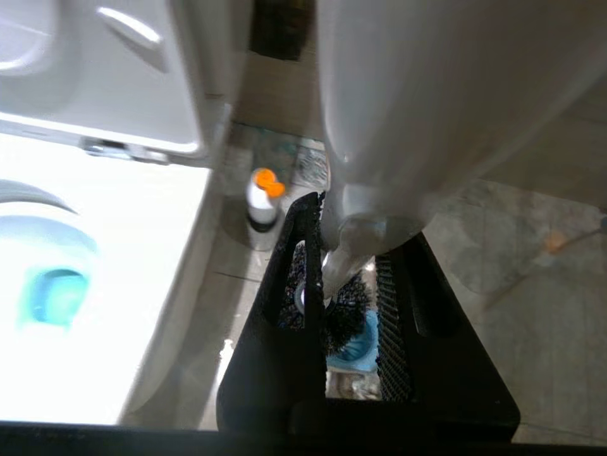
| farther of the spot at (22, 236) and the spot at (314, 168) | the spot at (314, 168) |
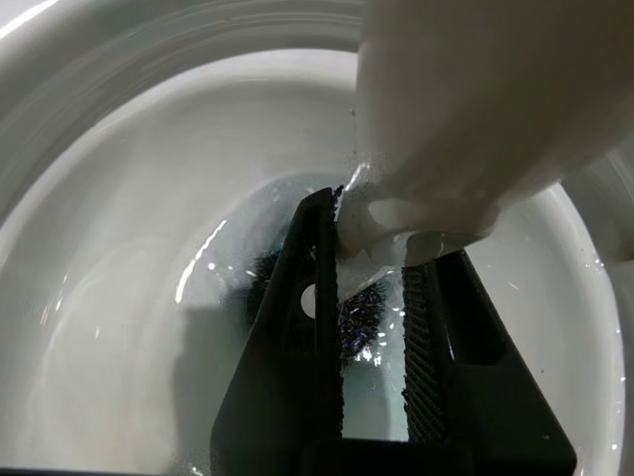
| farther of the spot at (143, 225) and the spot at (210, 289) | the spot at (210, 289) |
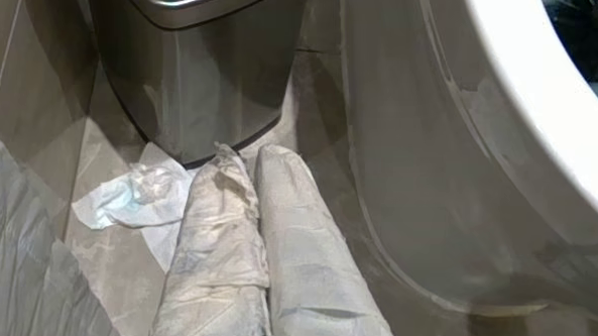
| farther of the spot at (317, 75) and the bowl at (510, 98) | the spot at (317, 75) |
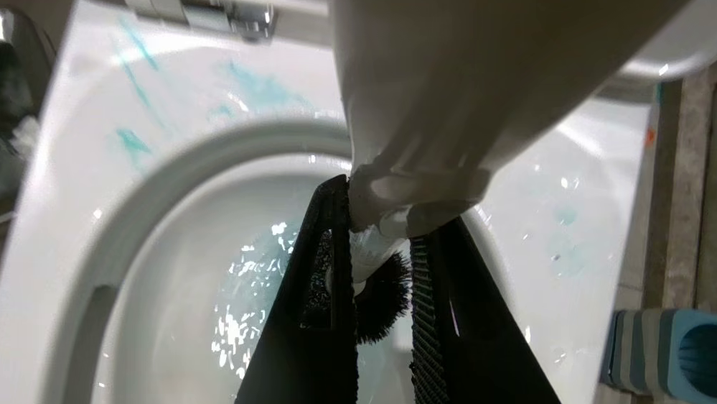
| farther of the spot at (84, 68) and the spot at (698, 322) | the spot at (698, 322) |
